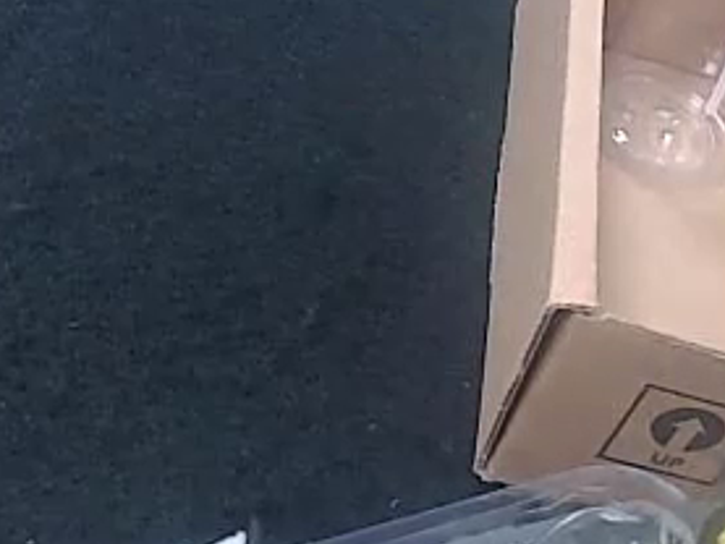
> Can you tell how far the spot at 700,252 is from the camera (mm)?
About 288mm
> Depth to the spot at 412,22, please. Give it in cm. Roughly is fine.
About 33cm
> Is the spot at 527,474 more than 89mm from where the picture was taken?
Yes
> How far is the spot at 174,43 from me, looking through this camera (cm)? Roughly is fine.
About 30cm
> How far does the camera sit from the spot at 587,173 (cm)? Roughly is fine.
About 22cm
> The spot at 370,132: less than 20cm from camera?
No
